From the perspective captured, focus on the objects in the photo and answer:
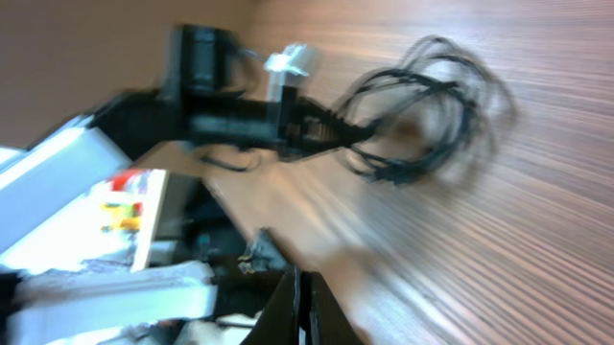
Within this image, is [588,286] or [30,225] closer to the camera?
[588,286]

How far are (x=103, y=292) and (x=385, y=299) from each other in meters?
0.324

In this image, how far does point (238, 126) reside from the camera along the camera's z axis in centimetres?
33.4

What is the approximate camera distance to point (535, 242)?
26.9cm

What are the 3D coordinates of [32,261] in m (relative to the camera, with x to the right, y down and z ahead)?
(-1.695, 0.560, 1.922)

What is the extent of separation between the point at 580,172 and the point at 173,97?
0.368 meters

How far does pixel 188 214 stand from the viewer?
225.5 cm

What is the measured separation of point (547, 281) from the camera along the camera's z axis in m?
0.260

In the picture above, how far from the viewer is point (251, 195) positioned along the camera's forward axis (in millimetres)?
699

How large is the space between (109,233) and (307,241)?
6.663ft

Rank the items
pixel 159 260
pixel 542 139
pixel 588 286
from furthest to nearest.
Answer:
1. pixel 159 260
2. pixel 542 139
3. pixel 588 286

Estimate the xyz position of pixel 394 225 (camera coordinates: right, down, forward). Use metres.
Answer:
(0.113, 0.068, 0.388)

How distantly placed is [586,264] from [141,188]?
2.269 meters

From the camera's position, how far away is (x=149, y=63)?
2.565 ft

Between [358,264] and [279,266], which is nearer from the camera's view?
[358,264]

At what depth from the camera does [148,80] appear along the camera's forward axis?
2.607 ft

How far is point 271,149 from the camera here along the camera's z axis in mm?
344

